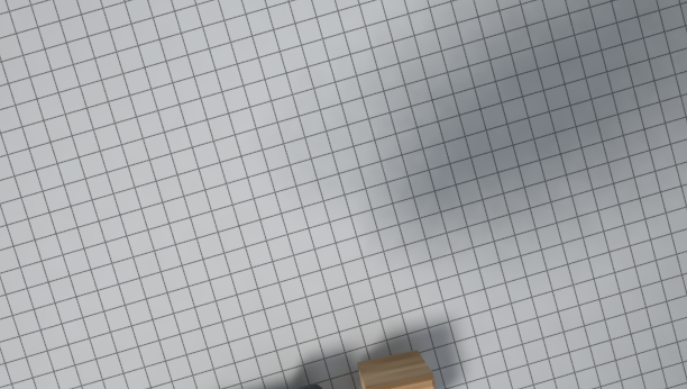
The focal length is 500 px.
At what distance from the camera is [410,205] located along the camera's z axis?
8.18 inches

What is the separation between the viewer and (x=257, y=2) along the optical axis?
0.19 metres

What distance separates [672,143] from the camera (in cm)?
21.8

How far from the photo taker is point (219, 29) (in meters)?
0.19

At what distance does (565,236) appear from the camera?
0.22m

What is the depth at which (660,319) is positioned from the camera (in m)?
0.22

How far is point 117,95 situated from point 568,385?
218 millimetres

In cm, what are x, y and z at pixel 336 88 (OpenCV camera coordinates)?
(-0.3, -4.2, 20.0)

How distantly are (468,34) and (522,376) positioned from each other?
0.463 ft

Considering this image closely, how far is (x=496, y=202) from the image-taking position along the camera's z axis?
0.21 meters

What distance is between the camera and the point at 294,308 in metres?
0.21

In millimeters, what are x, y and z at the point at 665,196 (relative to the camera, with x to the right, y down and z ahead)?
(130, 0, 220)

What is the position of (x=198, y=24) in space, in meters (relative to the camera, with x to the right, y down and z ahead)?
(-0.057, -0.067, 0.192)

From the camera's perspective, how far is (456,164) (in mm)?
209
